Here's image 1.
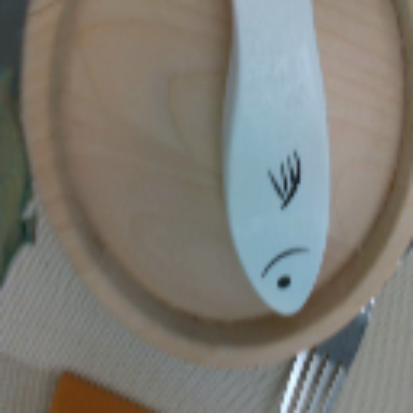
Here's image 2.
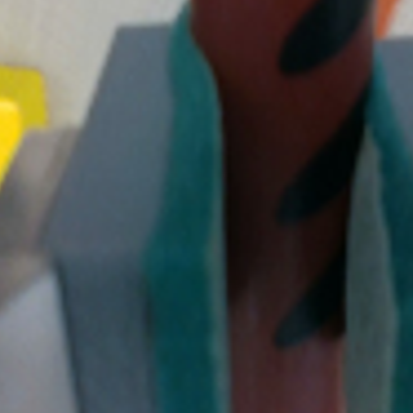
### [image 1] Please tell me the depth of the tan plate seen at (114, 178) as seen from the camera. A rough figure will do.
Close to 137 mm.

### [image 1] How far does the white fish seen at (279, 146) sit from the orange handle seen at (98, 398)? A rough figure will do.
About 121 mm.

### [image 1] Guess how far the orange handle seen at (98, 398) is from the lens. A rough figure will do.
Its depth is about 179 mm.

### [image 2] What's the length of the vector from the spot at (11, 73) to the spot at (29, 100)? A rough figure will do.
8 mm

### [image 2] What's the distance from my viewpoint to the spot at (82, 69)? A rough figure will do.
About 167 mm from the camera.

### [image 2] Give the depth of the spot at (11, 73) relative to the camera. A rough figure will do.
Looks like 165 mm.

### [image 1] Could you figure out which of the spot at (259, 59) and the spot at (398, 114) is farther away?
Probably the spot at (398, 114).

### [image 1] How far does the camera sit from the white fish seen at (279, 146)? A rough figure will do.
It's roughly 120 mm from the lens.

